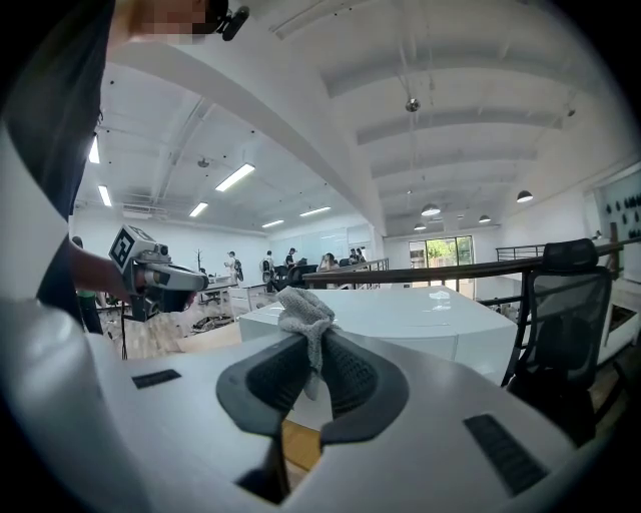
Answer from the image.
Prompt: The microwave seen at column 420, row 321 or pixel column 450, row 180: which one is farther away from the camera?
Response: pixel column 450, row 180

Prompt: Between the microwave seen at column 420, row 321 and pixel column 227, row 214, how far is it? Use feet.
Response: 22.7

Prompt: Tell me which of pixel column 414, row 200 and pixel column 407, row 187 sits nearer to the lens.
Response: pixel column 407, row 187

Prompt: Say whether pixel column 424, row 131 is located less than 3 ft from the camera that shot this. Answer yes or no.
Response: no

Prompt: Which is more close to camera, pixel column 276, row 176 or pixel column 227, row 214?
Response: pixel column 276, row 176

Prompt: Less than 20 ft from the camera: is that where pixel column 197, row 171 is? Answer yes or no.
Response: yes

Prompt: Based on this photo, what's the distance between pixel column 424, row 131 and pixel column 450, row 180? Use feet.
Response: 9.1

